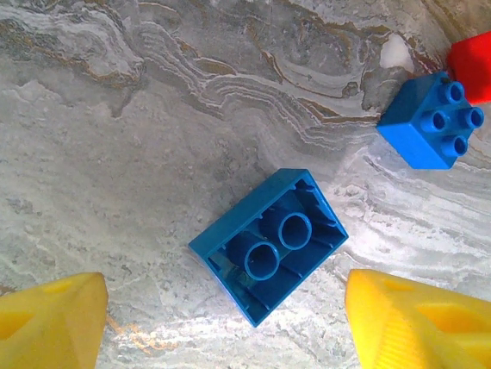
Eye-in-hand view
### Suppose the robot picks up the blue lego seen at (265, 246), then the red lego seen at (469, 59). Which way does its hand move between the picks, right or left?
Right.

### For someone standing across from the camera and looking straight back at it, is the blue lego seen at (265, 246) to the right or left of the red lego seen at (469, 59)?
Right.

